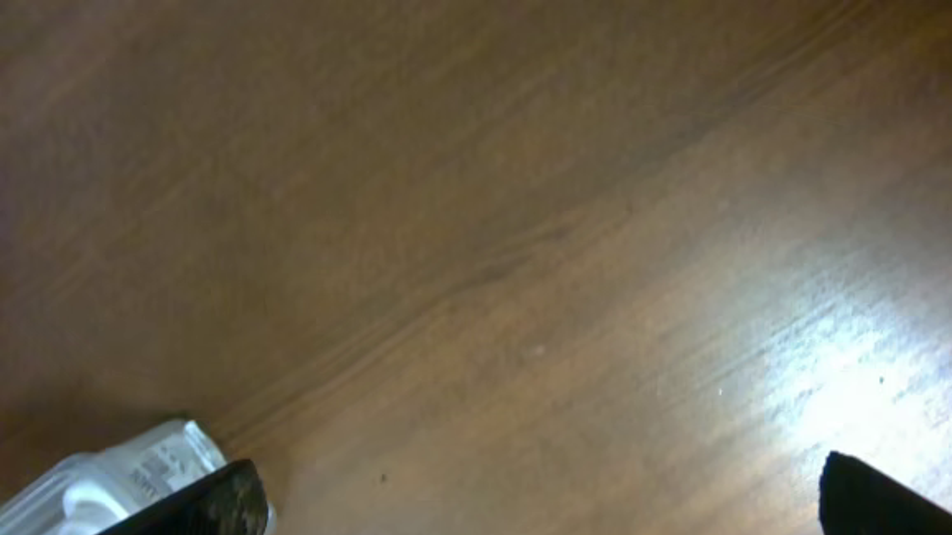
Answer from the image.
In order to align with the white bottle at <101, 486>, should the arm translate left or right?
left
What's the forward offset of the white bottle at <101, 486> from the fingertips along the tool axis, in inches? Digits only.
6
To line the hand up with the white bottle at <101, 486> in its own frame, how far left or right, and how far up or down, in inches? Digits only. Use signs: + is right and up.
(-10, -6)
